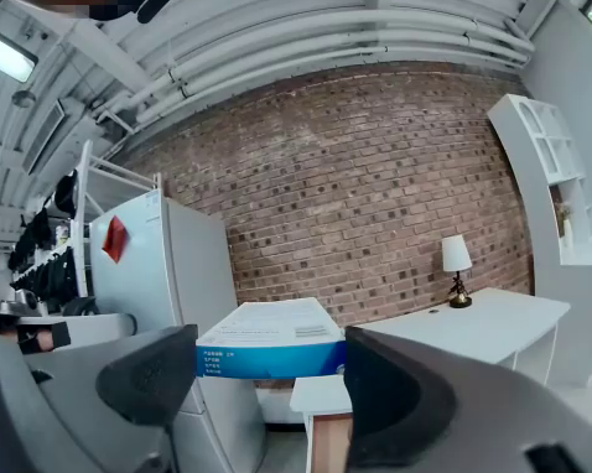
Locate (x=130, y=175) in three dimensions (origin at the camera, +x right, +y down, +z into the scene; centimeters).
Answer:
(-106.1, -40.0, 90.0)

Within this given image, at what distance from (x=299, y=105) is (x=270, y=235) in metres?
0.936

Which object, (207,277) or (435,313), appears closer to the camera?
(207,277)

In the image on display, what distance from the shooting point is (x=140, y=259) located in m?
0.522

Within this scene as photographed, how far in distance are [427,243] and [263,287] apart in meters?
1.022

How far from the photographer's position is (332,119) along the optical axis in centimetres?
111.9

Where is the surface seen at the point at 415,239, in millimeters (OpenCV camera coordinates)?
(705, 20, 1019)

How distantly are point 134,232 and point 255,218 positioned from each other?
2.257 ft

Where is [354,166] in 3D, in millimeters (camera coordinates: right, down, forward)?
(364, -423, 1084)

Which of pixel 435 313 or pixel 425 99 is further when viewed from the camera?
pixel 425 99

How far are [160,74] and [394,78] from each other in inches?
75.61

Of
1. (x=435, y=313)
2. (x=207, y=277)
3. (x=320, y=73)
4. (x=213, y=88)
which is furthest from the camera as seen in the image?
(x=320, y=73)

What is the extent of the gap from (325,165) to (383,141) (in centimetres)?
41.9

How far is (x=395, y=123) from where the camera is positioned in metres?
1.072

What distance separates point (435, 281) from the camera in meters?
0.986

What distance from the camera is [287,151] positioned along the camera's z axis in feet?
3.721

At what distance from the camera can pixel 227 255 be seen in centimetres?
103.4

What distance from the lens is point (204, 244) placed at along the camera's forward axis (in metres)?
0.809

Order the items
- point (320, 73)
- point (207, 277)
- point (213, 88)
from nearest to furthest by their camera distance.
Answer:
1. point (207, 277)
2. point (213, 88)
3. point (320, 73)

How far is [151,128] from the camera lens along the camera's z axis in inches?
48.27

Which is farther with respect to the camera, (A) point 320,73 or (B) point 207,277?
(A) point 320,73

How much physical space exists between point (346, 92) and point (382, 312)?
1.474 metres

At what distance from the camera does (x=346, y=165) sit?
3.576 feet
